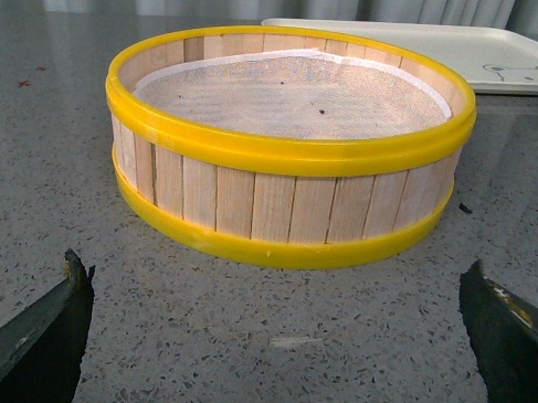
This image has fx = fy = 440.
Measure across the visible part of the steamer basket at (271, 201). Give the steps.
Actual size ≈ 17.7 cm
Edges: (113, 131), (455, 163)
Size in pixels = sqrt((455 - 113)^2 + (163 - 131)^2) = 343 px
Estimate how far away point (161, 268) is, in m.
0.209
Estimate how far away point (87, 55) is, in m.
0.503
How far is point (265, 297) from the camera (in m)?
0.197
